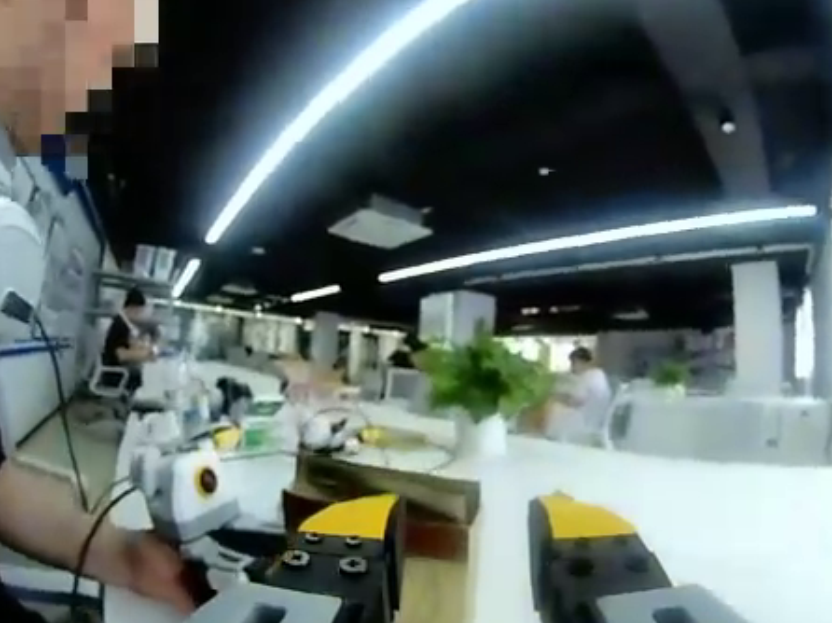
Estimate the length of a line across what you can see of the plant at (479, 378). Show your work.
Physical size ≈ 28.8 cm
Endpoints: (431, 391), (538, 363)
Size in the image = sqrt((538 - 431)^2 + (391 - 363)^2) = 111 px
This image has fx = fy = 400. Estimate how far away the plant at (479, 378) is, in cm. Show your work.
Depth = focal length * physical size / size in the image = 400 * 28.8 / 111 = 103.8 cm
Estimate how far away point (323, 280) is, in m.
5.646
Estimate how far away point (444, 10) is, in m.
1.450
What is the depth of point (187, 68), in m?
1.944
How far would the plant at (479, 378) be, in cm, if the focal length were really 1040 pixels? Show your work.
Depth = focal length * physical size / size in the image = 1040 * 28.8 / 111 = 269.8 cm
